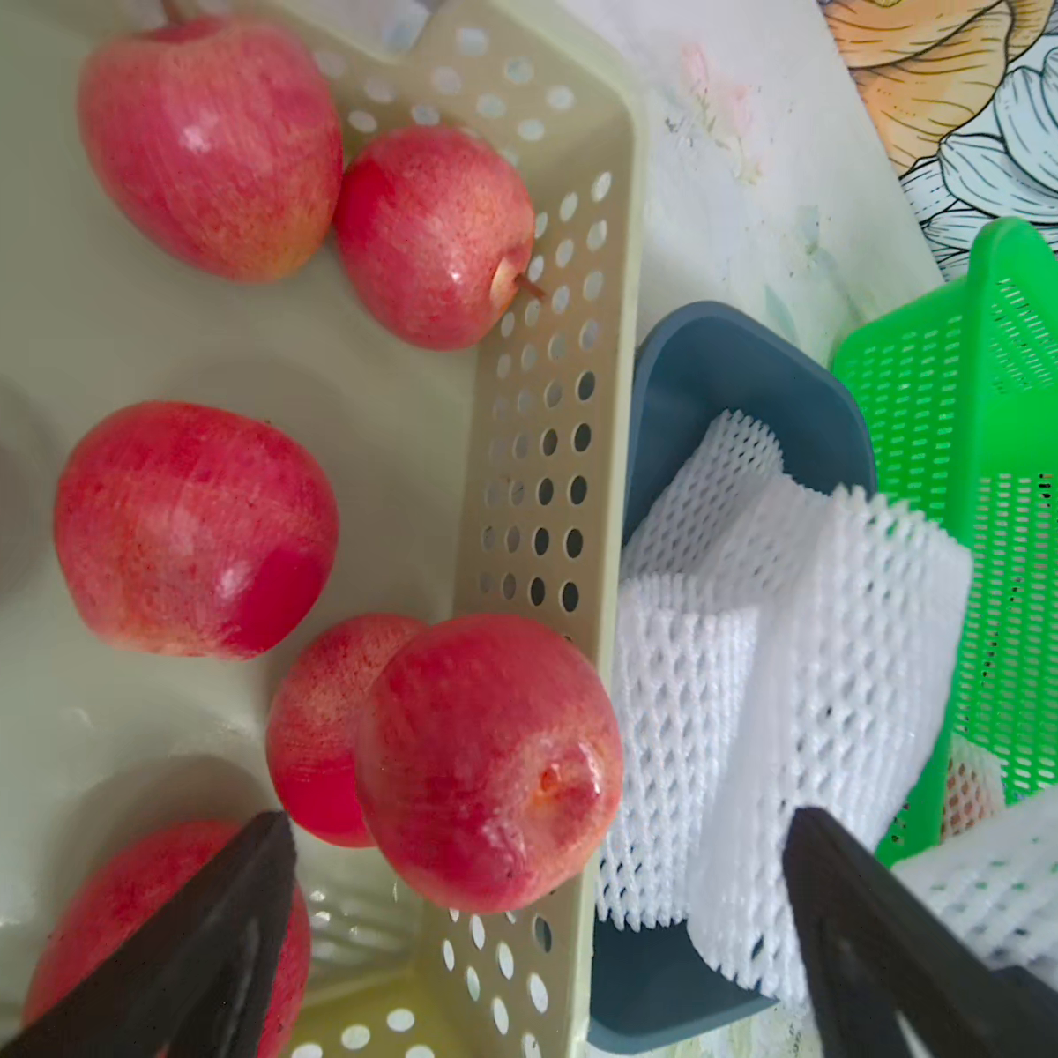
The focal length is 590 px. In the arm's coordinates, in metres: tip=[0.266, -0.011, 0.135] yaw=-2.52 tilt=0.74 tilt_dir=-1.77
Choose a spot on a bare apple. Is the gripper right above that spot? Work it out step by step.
Bare apple: pixel (488, 759)
Going straight down, the gripper lands at: (482, 793)
Gap right in the picture ≈ 0.001 m
Gap up in the picture ≈ 0.005 m
Picture right, in the arm's axes = (cos(yaw), sin(yaw)) = (cos(-2.52), sin(-2.52)) = (-0.813, -0.582)
Picture up, in the arm's axes = (-sin(yaw), cos(yaw)) = (0.582, -0.813)
Move = gap right · picture right + gap up · picture up = 0.001 · (-0.813, -0.582) + 0.005 · (0.582, -0.813) = (0.002, -0.005) m
Goal = tip + move = (0.266, -0.011) + (0.002, -0.005) = (0.268, -0.016) m
Distance to move = √(0.002² + (-0.005)²) = 0.005 m
Lined up (within 0.02 m)? 0.005 < 0.02, so yes
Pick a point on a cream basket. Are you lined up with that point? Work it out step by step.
Cream basket: pixel (548, 459)
Going straight down, the gripper lands at: (482, 793)
Gap right in the picture ≈ 0.053 m
Gap up in the picture ≈ 0.067 m
Picture right, in the arm's axes = (cos(yaw), sin(yaw)) = (cos(-2.52), sin(-2.52)) = (-0.813, -0.582)
Picture up, in the arm's axes = (-sin(yaw), cos(yaw)) = (0.582, -0.813)
Move = gap right · picture right + gap up · picture up = 0.053 · (-0.813, -0.582) + 0.067 · (0.582, -0.813) = (-0.004, -0.085) m
Goal = tip + move = (0.266, -0.011) + (-0.004, -0.085) = (0.262, -0.096) m
Distance to move = √((-0.004)² + (-0.085)²) = 0.085 m
Lined up (within 0.02 m)? 0.085 ≥ 0.02, so no
